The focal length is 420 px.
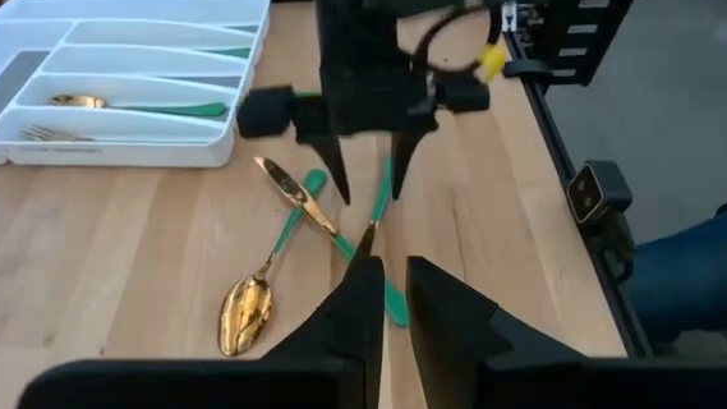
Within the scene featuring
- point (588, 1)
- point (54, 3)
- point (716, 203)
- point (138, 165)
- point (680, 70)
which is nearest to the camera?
point (138, 165)

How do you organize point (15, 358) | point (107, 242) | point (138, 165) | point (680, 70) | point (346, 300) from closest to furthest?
point (346, 300) → point (15, 358) → point (107, 242) → point (138, 165) → point (680, 70)

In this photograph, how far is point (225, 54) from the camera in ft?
1.84

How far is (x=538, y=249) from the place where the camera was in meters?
0.38

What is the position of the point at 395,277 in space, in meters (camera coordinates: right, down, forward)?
(0.028, 0.065, 0.364)

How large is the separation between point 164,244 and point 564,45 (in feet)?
2.24

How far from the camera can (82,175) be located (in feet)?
1.46

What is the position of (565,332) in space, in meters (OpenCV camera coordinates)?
(0.161, 0.103, 0.332)

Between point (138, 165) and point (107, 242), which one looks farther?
point (138, 165)

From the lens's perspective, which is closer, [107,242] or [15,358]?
[15,358]

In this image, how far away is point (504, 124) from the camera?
472 millimetres

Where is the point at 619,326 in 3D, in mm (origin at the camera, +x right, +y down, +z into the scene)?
(206, 98, 334)

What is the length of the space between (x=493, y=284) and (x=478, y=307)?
0.986 feet

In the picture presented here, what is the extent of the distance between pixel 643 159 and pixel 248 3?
5.120 ft

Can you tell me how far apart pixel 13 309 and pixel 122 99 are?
0.872ft

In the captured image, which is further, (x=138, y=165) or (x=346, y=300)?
(x=138, y=165)

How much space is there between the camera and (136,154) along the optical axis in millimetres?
421

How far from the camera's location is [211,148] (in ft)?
1.35

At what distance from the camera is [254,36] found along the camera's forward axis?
564mm

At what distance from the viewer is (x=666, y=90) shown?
1784 mm

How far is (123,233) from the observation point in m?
0.40

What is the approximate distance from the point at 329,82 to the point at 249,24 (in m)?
0.40

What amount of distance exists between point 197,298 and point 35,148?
0.25 metres
